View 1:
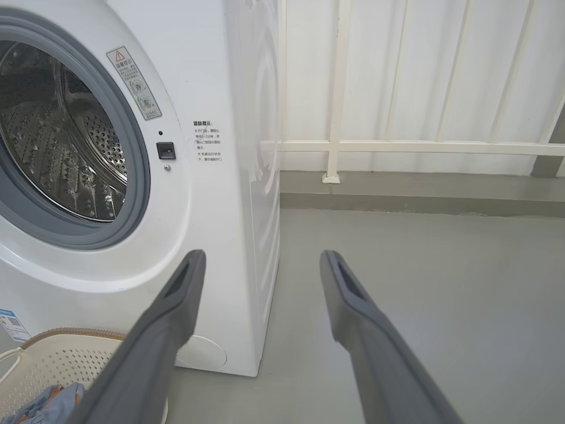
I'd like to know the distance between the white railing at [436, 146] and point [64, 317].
118.7 centimetres
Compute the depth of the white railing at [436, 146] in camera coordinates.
108.9 centimetres
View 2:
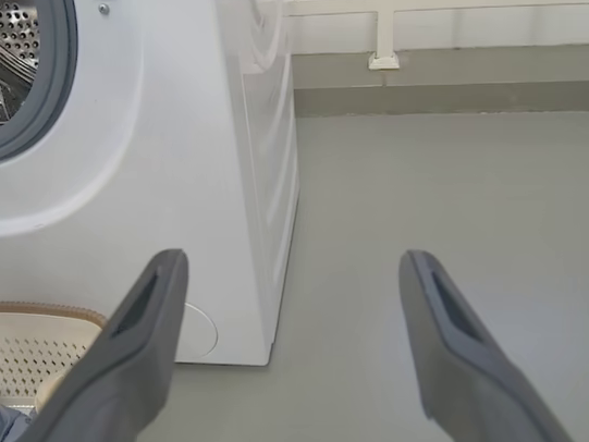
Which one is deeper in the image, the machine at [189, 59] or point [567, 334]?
point [567, 334]
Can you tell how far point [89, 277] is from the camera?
56.1 centimetres
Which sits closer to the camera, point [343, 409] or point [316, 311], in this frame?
point [343, 409]
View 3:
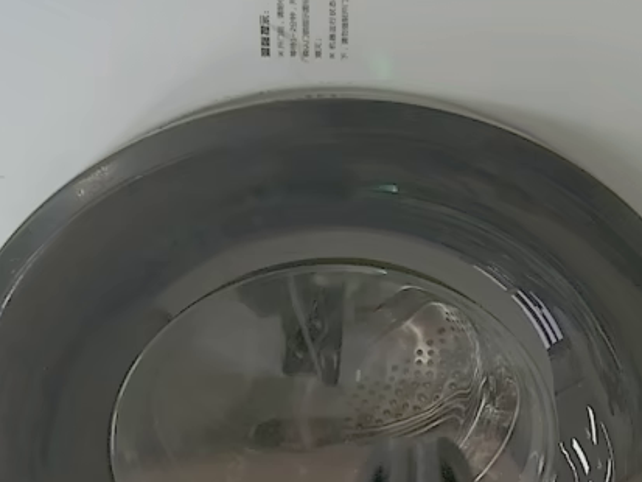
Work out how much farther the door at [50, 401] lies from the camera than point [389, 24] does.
6.1 centimetres
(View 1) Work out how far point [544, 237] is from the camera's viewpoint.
96.4 centimetres
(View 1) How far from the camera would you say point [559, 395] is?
52.6 centimetres
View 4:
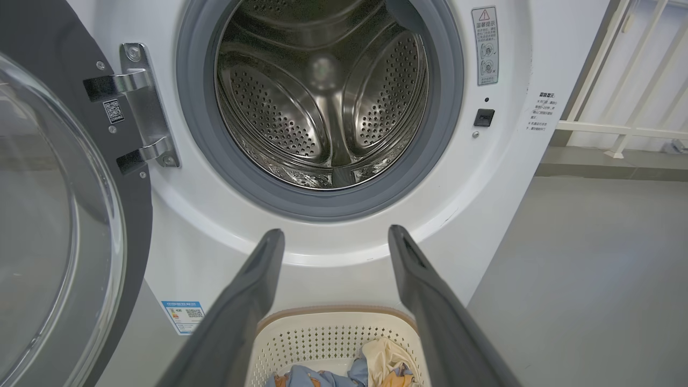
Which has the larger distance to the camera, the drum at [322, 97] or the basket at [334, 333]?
the drum
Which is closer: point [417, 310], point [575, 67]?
point [417, 310]
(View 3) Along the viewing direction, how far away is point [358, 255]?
41.0 centimetres
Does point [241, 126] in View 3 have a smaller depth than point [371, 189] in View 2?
yes
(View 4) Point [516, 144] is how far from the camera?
32.2 centimetres
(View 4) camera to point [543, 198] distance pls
103.7 centimetres
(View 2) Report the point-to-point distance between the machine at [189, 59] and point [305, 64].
91.6 centimetres
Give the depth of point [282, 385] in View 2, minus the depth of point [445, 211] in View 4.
24.3 centimetres
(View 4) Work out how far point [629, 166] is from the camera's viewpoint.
115.7 centimetres
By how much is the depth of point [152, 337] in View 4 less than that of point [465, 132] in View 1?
61.2 centimetres
